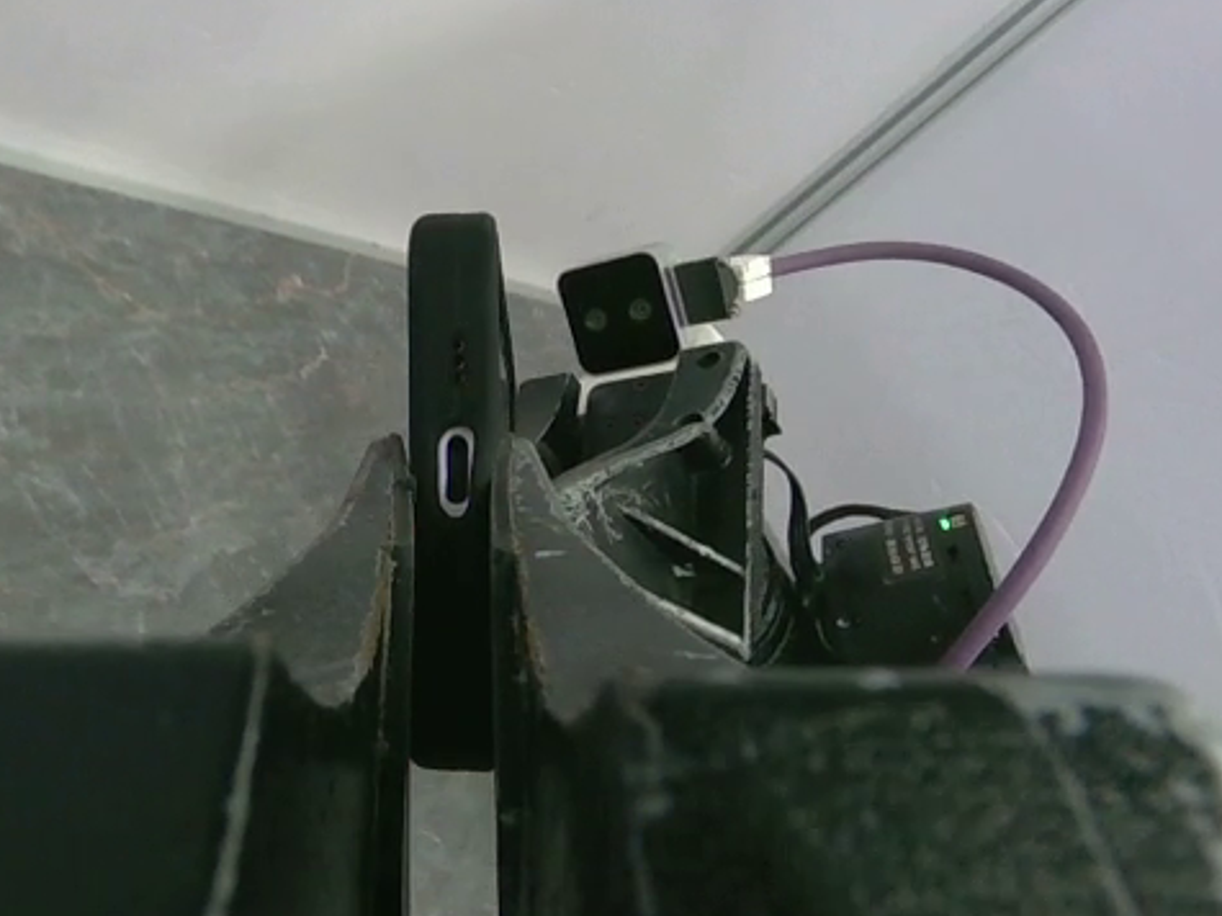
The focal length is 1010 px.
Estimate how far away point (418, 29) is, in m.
0.669
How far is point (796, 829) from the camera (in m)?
0.031
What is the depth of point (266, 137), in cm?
69.2
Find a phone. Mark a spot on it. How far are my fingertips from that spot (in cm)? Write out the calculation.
Where the fingertips would meet: pixel (461, 464), depth ≈ 14.9 cm
Phone: pixel (461, 358), depth ≈ 13.3 cm
Ahead = object depth - fingertip depth = 13.3 - 14.9 = -1.6 cm
Right of the fingertips ≈ 0.0 cm
Down from the fingertips ≈ -1.6 cm
Distance = sqrt(ahead^2 + right^2 + down^2) = sqrt((-1.6)^2 + 0.0^2 + (-1.6)^2) = 2.3 cm
